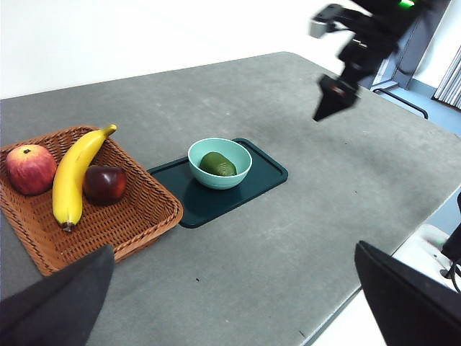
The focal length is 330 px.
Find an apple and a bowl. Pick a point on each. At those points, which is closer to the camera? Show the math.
Apple: pixel (31, 165), depth: about 49.3 cm
Bowl: pixel (235, 153), depth: about 65.7 cm
Comparison: 49.3 < 65.7
Closer to the camera: apple
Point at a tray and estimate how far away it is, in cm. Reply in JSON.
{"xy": [204, 203], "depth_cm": 59.2}
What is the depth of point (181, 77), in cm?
97.6
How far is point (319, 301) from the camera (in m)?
0.478
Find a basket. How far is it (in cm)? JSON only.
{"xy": [130, 223], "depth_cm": 51.8}
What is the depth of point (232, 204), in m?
0.602
